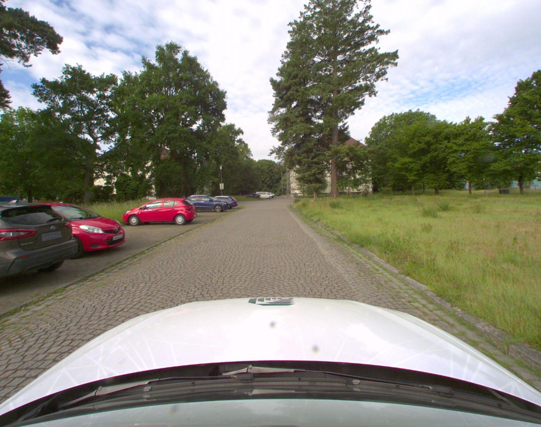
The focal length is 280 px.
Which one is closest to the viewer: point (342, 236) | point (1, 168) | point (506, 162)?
point (342, 236)

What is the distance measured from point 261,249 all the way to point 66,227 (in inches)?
171

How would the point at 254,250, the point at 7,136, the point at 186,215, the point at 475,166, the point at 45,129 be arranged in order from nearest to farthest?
the point at 254,250 < the point at 186,215 < the point at 45,129 < the point at 475,166 < the point at 7,136

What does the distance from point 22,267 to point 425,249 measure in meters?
7.42

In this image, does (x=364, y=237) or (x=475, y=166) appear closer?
(x=364, y=237)

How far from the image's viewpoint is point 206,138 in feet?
144

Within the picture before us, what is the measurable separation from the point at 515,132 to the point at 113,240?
3227 centimetres

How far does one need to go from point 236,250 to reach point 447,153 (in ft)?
121

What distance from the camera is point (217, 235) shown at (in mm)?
10284

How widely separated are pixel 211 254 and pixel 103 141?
41.4 m

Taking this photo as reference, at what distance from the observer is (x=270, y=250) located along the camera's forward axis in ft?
23.3

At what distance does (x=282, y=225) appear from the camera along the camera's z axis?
12476 millimetres

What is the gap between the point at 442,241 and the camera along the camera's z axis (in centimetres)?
715

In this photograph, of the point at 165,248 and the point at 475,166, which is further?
the point at 475,166

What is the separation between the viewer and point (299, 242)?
321 inches

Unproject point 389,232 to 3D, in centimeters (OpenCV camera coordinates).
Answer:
(350, 54, 821)

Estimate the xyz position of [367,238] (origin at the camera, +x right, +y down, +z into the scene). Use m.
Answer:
(2.55, 0.65, 7.36)

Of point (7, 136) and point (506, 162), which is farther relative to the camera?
point (7, 136)

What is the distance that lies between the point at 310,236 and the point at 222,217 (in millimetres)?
10717

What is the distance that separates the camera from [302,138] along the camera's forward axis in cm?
3716

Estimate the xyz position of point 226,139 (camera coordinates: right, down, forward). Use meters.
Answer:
(-7.32, -12.13, 44.68)

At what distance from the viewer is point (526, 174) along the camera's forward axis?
29.4m

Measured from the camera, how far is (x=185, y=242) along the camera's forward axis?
920 cm
